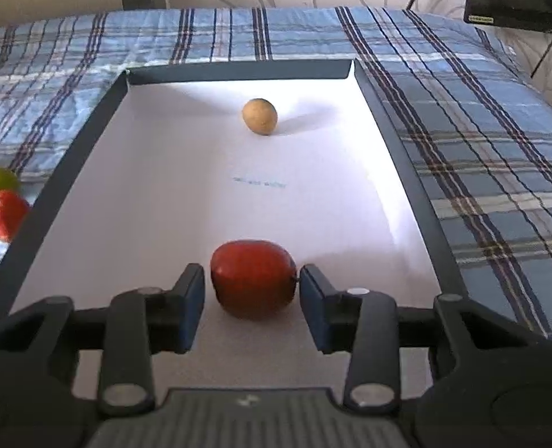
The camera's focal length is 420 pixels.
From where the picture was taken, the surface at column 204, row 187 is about 237 mm away.
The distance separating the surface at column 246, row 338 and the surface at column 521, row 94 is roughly 335 mm.
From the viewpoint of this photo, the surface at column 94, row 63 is 396 mm away.
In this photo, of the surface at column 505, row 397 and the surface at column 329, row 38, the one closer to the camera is the surface at column 505, row 397.
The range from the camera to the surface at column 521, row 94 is 333 mm.
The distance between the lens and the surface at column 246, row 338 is 166 mm.
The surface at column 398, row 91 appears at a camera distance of 334 mm.
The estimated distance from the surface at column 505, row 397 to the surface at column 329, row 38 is 429 mm.
